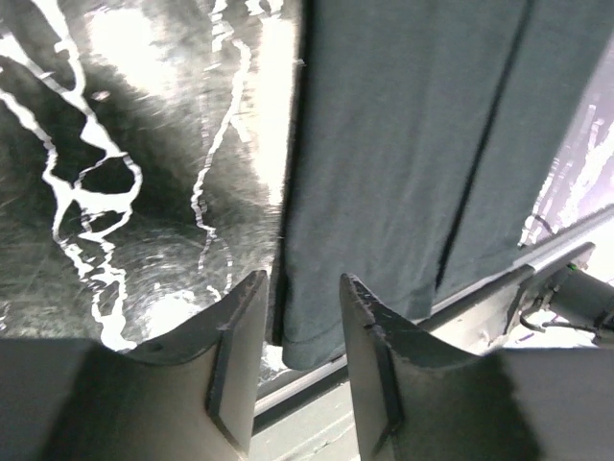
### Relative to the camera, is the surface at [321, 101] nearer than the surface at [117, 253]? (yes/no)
No

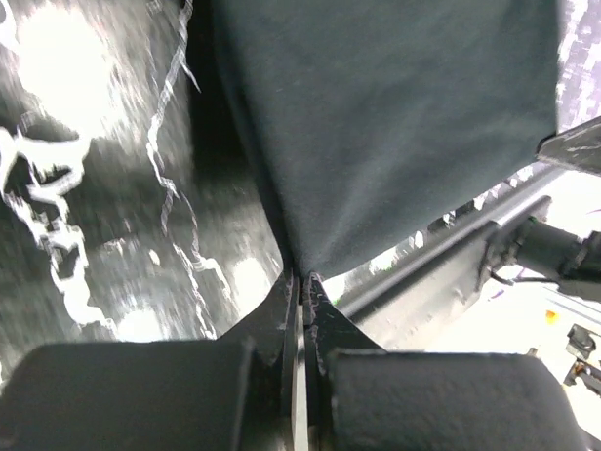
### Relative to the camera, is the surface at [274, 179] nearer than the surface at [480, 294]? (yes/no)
Yes

